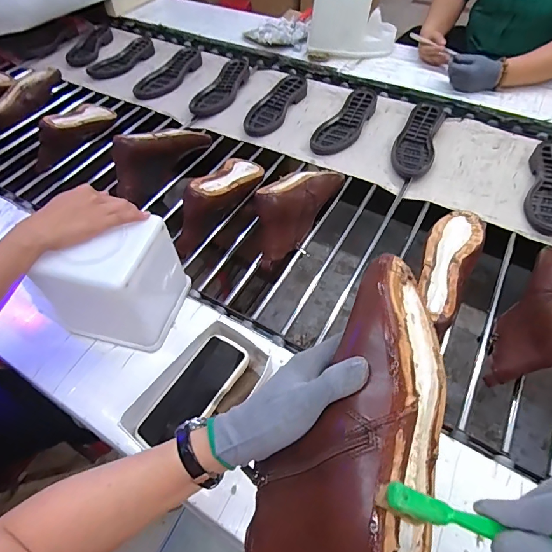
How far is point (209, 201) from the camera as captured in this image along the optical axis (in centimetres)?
70.3

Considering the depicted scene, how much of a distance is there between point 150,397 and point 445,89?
3.459 ft

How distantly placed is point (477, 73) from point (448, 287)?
2.318 ft

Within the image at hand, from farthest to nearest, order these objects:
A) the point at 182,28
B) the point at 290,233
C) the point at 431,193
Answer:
the point at 182,28 → the point at 431,193 → the point at 290,233

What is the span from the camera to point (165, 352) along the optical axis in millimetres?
596

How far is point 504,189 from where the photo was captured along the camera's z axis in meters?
0.84

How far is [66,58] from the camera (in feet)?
4.28

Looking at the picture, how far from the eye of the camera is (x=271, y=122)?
1.03m

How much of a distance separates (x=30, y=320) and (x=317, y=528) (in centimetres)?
57.1

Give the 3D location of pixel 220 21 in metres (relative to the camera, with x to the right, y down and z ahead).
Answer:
(-0.199, -0.912, 1.403)

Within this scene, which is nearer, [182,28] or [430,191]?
[430,191]

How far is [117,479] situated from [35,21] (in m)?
1.59

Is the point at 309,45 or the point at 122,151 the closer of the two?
the point at 122,151

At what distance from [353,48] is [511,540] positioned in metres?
1.26

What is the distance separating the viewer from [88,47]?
1394 mm

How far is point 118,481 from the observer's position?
31.2 cm

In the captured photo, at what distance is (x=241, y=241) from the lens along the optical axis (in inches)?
31.05

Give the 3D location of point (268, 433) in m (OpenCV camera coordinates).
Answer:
(-0.005, 0.117, 0.292)

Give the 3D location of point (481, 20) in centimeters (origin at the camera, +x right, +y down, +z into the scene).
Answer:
(59.7, -74.3, 113.6)

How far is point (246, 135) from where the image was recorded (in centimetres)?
101.2

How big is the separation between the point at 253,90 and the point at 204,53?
282mm

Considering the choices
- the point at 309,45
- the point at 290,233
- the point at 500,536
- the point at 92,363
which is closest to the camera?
the point at 500,536

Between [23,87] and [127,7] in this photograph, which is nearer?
[23,87]
